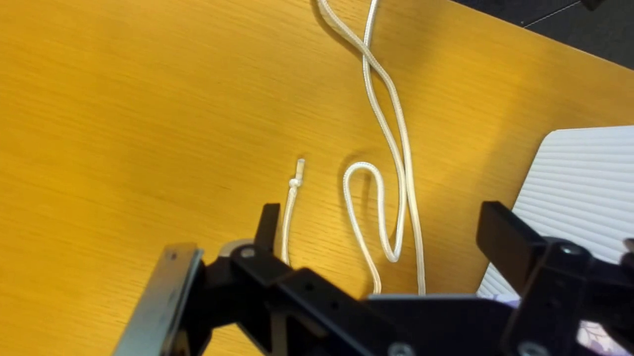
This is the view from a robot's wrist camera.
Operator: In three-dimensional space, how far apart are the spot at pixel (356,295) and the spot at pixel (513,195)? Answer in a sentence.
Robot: My estimate is 18.1 cm.
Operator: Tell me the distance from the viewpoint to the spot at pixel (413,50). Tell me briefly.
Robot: Depth: 33.6 cm.
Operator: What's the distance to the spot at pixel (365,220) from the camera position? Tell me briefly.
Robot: Around 34.6 cm.
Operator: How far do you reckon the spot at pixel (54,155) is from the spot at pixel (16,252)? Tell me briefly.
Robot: Approximately 9.8 cm.
